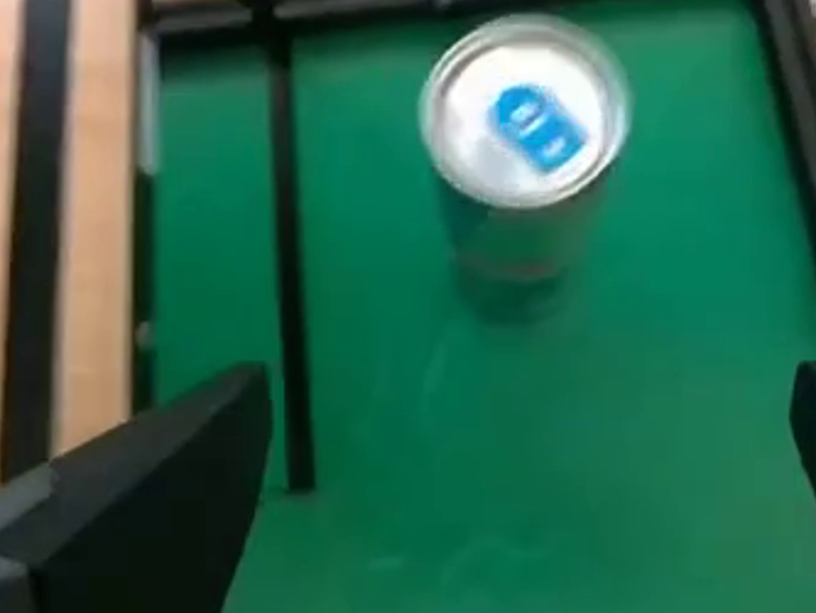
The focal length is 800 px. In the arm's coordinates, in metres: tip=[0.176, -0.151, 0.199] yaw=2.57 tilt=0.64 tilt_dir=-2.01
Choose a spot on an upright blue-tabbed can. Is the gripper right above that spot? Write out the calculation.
Upright blue-tabbed can: at (528, 133)
Going straight down, the gripper lands at: (549, 461)
Offset right in the picture ≈ -0.004 m
Offset up in the picture ≈ 0.078 m
Picture right, in the arm's axes = (cos(yaw), sin(yaw)) = (cos(2.57), sin(2.57)) = (-0.841, 0.541)
Picture up, in the arm's axes = (-sin(yaw), cos(yaw)) = (-0.541, -0.841)
Move = offset right × picture right + offset up × picture up = -0.004 × (-0.841, 0.541) + 0.078 × (-0.541, -0.841) = (-0.039, -0.068) m
Goal = tip + move = (0.176, -0.151) + (-0.039, -0.068) = (0.137, -0.219) m
Distance to move = √((-0.039)² + (-0.068)²) = 0.078 m
Lined up (within 0.02 m)? 0.078 ≥ 0.02, so no
